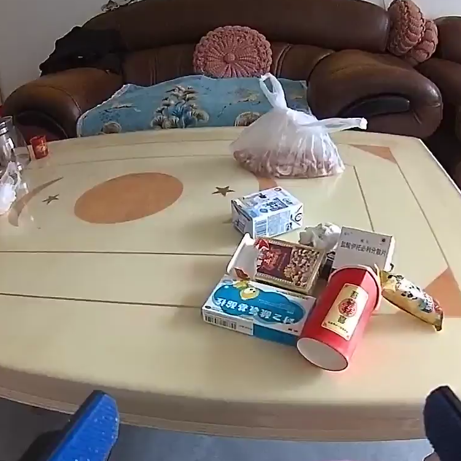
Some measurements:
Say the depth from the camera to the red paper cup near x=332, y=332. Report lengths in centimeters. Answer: approximately 33 centimeters
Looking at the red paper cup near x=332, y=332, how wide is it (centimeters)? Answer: approximately 5 centimeters
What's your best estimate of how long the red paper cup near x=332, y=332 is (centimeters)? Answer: approximately 10 centimeters
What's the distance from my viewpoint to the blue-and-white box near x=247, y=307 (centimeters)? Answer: approximately 40 centimeters
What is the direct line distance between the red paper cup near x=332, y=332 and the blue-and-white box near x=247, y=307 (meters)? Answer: approximately 0.11 meters
